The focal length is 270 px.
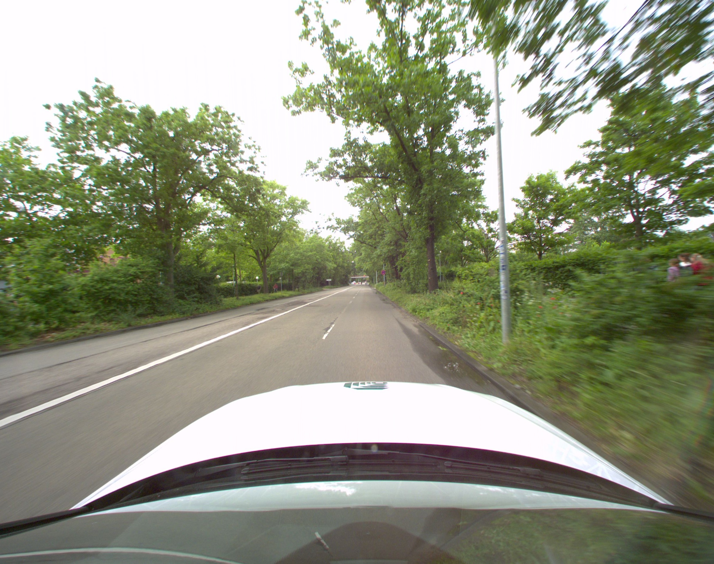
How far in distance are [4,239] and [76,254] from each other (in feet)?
9.76

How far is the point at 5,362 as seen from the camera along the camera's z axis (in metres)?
6.44

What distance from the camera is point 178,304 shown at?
15569 mm

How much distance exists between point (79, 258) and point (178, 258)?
5781 mm

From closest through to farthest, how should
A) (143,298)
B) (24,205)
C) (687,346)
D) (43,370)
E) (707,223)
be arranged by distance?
(687,346)
(43,370)
(707,223)
(143,298)
(24,205)

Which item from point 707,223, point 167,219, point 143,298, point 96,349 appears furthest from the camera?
point 167,219

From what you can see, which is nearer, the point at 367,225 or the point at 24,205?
the point at 24,205

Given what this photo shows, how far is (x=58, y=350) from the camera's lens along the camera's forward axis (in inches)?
301

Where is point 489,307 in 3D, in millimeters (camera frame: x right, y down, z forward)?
(2924, 605, 6113)

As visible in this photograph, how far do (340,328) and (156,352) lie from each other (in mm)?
4877

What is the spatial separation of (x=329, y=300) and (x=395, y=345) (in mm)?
17404

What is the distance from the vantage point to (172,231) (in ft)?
49.6

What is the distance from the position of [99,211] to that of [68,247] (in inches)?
124

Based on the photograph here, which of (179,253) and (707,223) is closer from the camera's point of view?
(707,223)

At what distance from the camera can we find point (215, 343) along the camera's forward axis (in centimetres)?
690

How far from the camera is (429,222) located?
11523 mm

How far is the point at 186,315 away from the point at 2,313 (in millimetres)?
7303

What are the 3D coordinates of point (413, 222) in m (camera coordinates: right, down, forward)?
(2.39, -2.71, 12.55)

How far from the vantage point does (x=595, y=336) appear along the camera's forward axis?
336 cm

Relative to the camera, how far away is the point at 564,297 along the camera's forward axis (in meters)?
4.76

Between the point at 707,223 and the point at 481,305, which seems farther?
the point at 707,223

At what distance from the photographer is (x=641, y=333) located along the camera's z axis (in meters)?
3.07

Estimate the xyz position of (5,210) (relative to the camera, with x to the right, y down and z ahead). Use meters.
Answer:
(-19.55, -3.79, 14.67)
